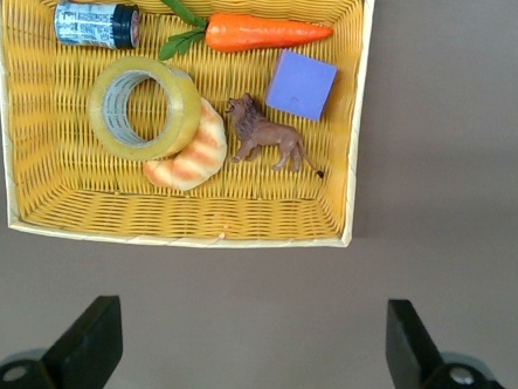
Along the gripper's forward direction, how far do the fingertips have left to the carrot at [229, 32]? No need to be exact. Tell me briefly.
Still 35 cm.

Sideways and up-down adjustment to point the claw at the carrot at [229, 32]? No need to be exact. Tell me briefly.
Correction is 5 cm left and 14 cm up.

Along the approach axis only, how far from the fingertips to the tape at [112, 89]? No need to be exact. Tell me briefly.
34 cm forward.

How far is the purple block from the fingertips, broken down into sideways, up-down and forward-back? No need to be exact. Tell me briefly.
Roughly 3 cm right, 9 cm up and 33 cm forward.

The gripper should point straight at the tape. How far must it move in each in-plane direction? No need to be exact. Reply in plain English.
Needs 18 cm left and 8 cm up to point at the tape.

